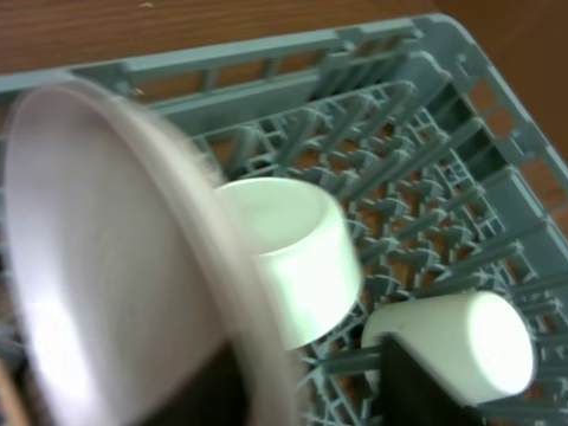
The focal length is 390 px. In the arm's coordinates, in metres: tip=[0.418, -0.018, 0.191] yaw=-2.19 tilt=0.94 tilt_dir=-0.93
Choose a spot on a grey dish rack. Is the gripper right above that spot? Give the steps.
Grey dish rack: at (412, 135)
Spot straight below the gripper: (203, 377)
Offset right in the picture ≈ 0.194 m
Offset up in the picture ≈ 0.253 m
Picture right, in the arm's axes = (cos(yaw), sin(yaw)) = (cos(-2.19), sin(-2.19)) = (-0.580, -0.814)
Picture up, in the arm's axes = (-sin(yaw), cos(yaw)) = (0.814, -0.580)
Move = offset right × picture right + offset up × picture up = 0.194 × (-0.580, -0.814) + 0.253 × (0.814, -0.580) = (0.093, -0.305) m
New position = tip + move = (0.418, -0.018) + (0.093, -0.305) = (0.511, -0.323) m
Distance to move = √(0.093² + (-0.305)²) = 0.319 m
Lined up (within 0.02 m)? 0.319 ≥ 0.02, so no
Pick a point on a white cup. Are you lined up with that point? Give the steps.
White cup: at (290, 214)
Spot straight below the gripper: (203, 377)
Offset right in the picture ≈ 0.023 m
Offset up in the picture ≈ 0.080 m
Picture right, in the arm's axes = (cos(yaw), sin(yaw)) = (cos(-2.19), sin(-2.19)) = (-0.580, -0.814)
Picture up, in the arm's axes = (-sin(yaw), cos(yaw)) = (0.814, -0.580)
Move = offset right × picture right + offset up × picture up = 0.023 × (-0.580, -0.814) + 0.080 × (0.814, -0.580) = (0.052, -0.065) m
New position = tip + move = (0.418, -0.018) + (0.052, -0.065) = (0.470, -0.083) m
Distance to move = √(0.052² + (-0.065)²) = 0.083 m
Lined up (within 0.02 m)? 0.083 ≥ 0.02, so no
